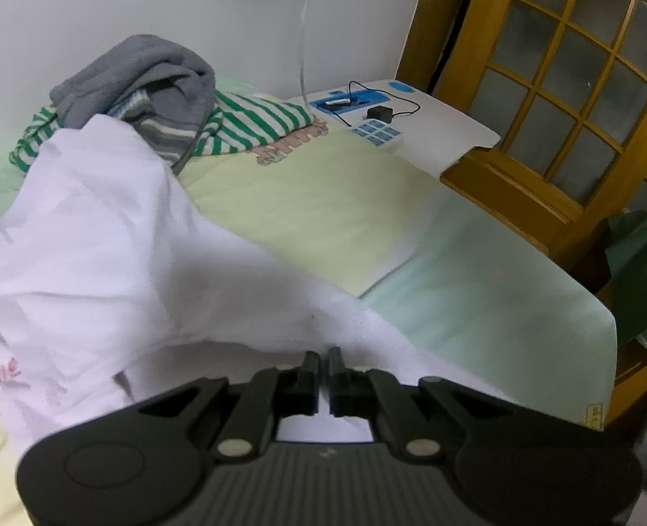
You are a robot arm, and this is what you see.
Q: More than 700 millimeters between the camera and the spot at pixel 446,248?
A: No.
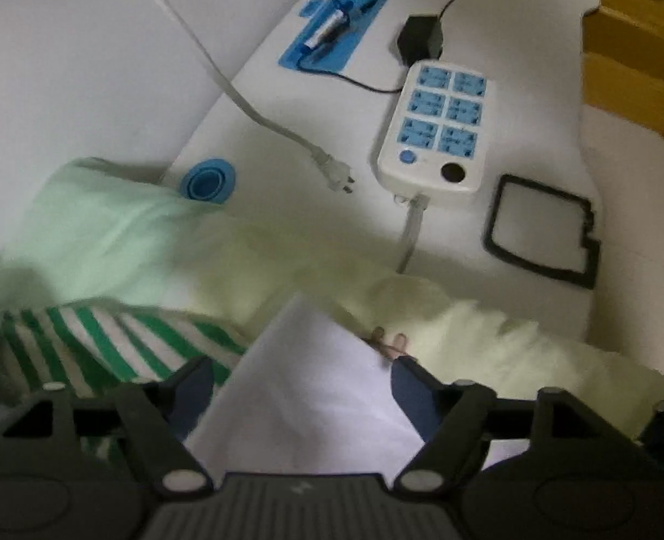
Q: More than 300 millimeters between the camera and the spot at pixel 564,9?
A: Yes.
